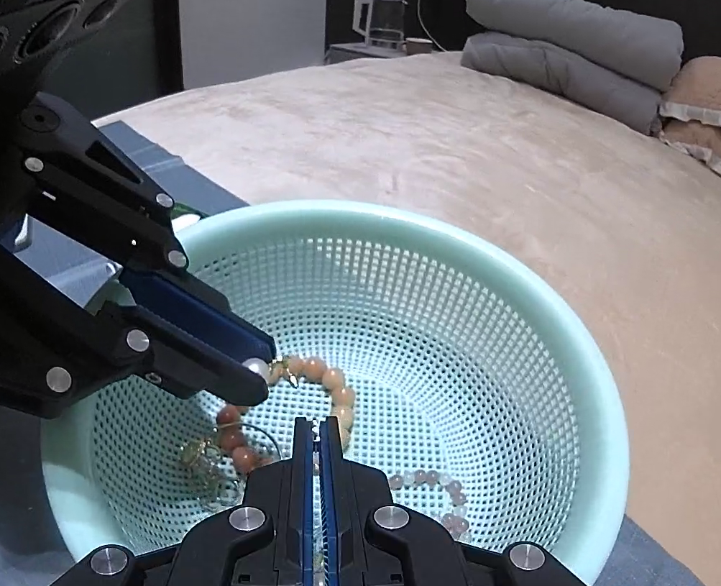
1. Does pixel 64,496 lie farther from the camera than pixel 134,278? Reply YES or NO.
NO.
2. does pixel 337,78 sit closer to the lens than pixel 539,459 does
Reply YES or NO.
NO.
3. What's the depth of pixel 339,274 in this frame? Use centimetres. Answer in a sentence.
That's 23.2 cm.
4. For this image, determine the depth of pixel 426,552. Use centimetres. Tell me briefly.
Looks like 6.8 cm.
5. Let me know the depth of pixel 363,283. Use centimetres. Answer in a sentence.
Its depth is about 23.5 cm.
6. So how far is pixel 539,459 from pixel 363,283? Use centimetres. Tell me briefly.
Around 12.5 cm, point to point.
